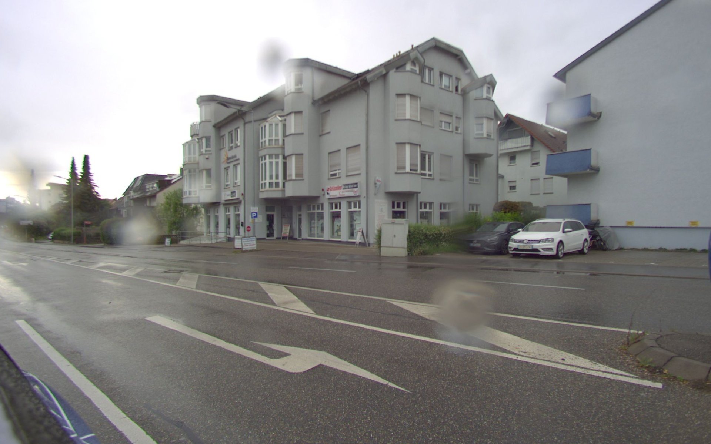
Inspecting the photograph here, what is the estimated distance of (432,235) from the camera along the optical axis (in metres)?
16.8

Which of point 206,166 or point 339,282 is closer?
point 339,282

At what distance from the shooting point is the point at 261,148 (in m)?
27.5

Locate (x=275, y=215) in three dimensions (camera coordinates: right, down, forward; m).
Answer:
(-5.85, -0.43, 29.10)

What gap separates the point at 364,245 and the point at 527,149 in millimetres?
24603

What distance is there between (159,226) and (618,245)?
1856 inches

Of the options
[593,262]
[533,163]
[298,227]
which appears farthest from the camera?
[533,163]

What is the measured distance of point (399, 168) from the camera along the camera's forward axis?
70.6 ft

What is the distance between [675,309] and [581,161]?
760 centimetres

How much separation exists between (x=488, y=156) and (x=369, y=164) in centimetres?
1077

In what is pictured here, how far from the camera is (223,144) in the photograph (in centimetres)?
3159

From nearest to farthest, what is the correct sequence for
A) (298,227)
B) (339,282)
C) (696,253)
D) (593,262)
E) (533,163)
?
(339,282) → (593,262) → (696,253) → (298,227) → (533,163)

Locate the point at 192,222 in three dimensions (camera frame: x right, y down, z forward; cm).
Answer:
(-1727, 16, 4052)

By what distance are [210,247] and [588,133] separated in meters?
24.4

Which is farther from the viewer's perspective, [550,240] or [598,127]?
[598,127]

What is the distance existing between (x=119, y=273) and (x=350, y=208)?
13472 mm

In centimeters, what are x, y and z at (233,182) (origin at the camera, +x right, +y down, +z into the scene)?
(-938, -295, 2973)

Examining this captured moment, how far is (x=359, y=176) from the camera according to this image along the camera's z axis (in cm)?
2199

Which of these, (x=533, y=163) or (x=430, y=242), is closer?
(x=430, y=242)

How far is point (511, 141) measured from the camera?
3832 centimetres

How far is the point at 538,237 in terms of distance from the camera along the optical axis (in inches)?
531

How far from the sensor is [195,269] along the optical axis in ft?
45.8

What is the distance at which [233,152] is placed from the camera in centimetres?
2966
